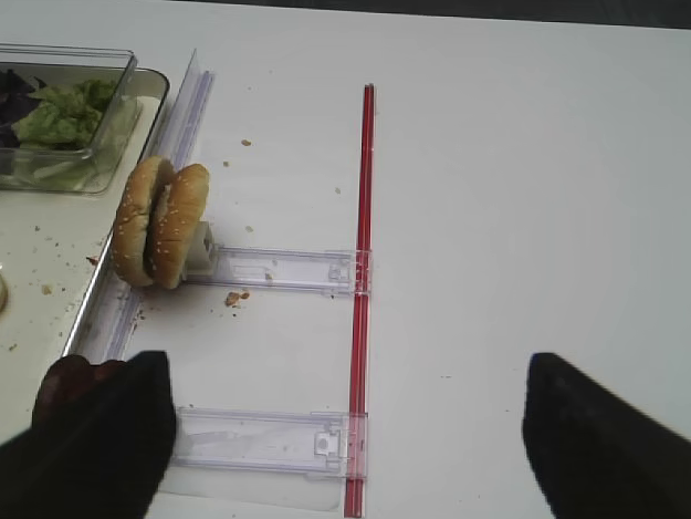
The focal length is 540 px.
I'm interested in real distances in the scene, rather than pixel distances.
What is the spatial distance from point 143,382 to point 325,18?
1.955ft

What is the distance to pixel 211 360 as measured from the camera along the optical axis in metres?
0.367

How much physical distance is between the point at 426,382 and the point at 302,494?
4.13 inches

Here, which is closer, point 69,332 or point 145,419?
point 145,419

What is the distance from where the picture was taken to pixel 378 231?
17.19 inches

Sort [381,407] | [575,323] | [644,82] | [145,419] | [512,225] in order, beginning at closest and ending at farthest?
[145,419], [381,407], [575,323], [512,225], [644,82]

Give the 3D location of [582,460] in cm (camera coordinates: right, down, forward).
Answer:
(4.1, 3.5, 9.4)

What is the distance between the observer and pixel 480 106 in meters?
0.533

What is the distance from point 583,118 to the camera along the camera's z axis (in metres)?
0.526

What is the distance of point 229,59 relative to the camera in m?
0.565

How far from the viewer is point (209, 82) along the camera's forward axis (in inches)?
21.26

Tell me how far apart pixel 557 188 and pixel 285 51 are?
0.316 metres

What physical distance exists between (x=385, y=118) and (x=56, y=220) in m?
0.299

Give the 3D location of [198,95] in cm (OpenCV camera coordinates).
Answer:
(-14.4, -16.0, 52.8)

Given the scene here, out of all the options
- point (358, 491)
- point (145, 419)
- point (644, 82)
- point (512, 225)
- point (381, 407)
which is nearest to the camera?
point (145, 419)

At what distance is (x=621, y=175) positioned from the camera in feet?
1.583

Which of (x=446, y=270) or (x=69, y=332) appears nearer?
(x=69, y=332)

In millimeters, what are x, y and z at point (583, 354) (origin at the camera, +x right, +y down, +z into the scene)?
(165, 66, 378)

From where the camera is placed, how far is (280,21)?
2.000 feet

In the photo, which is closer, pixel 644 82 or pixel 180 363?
pixel 180 363

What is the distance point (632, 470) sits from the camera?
0.079 metres

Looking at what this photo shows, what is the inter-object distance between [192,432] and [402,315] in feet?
0.524

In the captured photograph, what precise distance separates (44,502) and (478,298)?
357mm
